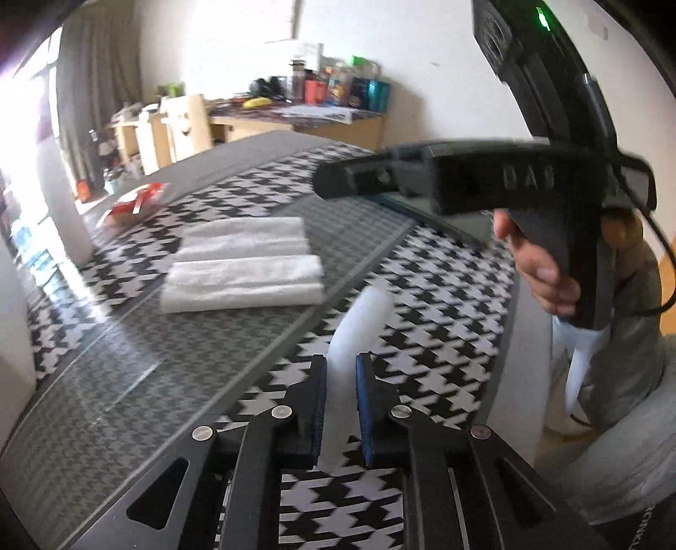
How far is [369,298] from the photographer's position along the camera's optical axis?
5.81 inches

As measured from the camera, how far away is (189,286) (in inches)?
6.05

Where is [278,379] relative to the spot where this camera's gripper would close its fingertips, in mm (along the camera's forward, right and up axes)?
(2, -33, -11)

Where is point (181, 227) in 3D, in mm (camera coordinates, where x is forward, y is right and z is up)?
(213, -154, 66)

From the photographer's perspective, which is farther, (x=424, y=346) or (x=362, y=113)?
(x=362, y=113)

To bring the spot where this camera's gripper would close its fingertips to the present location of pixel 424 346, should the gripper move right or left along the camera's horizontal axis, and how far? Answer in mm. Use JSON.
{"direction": "right", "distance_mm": 53}

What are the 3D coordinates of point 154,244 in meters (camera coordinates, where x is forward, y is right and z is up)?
(0.193, -0.171, 0.047)

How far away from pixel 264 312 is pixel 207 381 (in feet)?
0.19

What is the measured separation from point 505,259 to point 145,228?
1.239ft

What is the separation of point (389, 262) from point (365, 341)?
0.314 ft

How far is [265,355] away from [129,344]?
3.82 inches

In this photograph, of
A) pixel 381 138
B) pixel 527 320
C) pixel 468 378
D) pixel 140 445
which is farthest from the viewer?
pixel 381 138

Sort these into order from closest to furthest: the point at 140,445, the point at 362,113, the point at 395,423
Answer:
the point at 395,423, the point at 140,445, the point at 362,113

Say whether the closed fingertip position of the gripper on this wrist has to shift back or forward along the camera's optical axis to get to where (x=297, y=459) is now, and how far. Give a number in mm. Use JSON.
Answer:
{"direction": "back", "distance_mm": 71}

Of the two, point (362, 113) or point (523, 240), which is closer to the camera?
point (523, 240)

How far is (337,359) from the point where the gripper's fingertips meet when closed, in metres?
0.01

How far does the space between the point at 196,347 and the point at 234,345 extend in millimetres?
24

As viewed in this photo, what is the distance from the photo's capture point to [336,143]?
1.403 feet

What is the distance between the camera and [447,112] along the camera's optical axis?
74.5cm

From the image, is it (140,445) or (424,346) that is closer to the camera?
(140,445)

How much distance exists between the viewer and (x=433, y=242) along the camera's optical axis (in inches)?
9.16

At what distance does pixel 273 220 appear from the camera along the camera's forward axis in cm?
21.7

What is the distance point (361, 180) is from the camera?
0.317 feet

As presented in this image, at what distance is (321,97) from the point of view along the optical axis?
0.84 metres

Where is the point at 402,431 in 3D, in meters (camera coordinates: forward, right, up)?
(0.065, 0.018, -0.039)

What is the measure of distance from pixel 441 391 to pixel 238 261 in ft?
0.52

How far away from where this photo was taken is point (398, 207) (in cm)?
25.6
